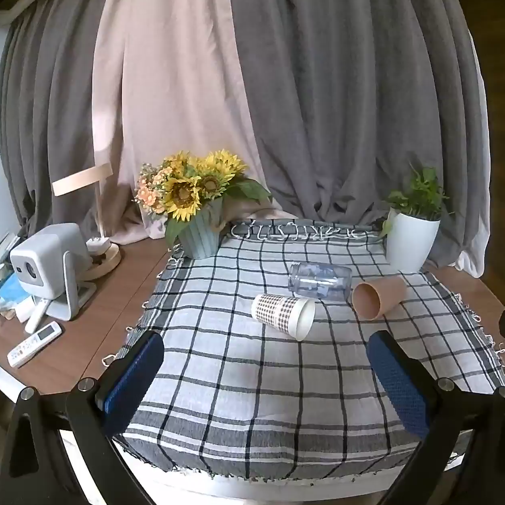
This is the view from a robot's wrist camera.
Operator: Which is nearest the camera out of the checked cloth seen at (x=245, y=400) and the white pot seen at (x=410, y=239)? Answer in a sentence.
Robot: The closer one is the checked cloth.
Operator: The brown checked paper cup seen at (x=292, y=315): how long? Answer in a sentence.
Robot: It measures roughly 10.8 centimetres.
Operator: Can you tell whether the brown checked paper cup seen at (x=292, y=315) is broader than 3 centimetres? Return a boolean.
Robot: True
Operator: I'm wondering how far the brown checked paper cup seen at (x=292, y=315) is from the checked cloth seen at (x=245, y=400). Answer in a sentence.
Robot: The distance is about 14.8 centimetres.
